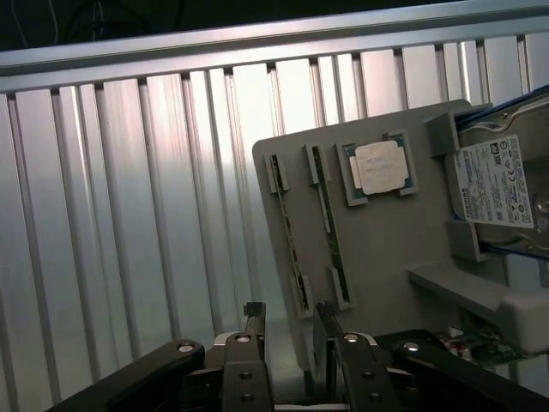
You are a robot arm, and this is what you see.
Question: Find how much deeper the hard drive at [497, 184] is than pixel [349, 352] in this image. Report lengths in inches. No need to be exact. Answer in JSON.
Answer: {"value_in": 5}

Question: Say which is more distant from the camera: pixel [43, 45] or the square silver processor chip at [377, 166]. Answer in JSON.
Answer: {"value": "pixel [43, 45]"}

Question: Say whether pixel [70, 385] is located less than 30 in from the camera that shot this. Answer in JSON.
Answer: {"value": true}

